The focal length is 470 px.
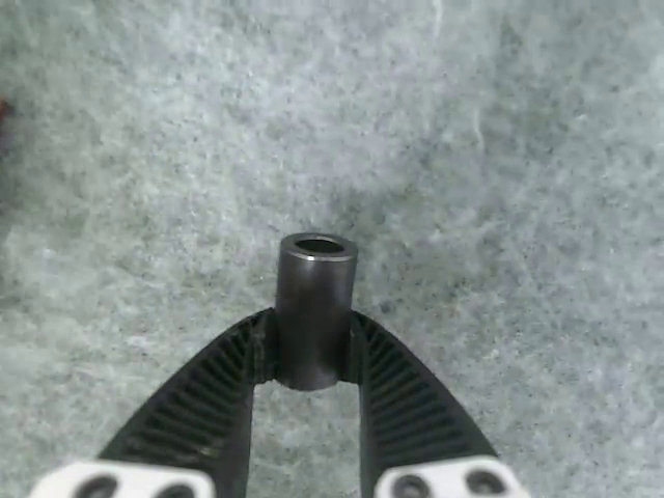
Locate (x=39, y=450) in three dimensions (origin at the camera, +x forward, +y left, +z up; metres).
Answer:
(0.138, 0.089, -0.059)

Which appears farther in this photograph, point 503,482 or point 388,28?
point 388,28

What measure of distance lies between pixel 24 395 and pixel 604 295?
0.575ft

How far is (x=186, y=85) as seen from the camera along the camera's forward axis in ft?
0.408

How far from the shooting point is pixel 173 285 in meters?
0.133

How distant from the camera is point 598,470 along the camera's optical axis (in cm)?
15.8

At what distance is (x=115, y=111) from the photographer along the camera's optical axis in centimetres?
12.4

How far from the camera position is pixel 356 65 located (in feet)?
0.416

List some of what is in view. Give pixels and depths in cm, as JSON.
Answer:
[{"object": "sleeve", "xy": [314, 306], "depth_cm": 11.2}]

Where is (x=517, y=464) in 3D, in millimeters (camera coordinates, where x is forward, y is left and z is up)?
(154, -58, -71)

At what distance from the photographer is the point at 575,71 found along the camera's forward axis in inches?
5.17

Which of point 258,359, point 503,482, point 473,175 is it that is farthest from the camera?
point 473,175

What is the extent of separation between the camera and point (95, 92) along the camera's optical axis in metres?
0.123

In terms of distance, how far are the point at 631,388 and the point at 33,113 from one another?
19.5cm

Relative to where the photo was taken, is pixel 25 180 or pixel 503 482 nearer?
pixel 503 482

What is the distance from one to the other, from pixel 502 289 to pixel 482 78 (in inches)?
2.43

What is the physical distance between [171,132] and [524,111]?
98 mm

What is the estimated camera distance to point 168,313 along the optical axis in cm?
13.4
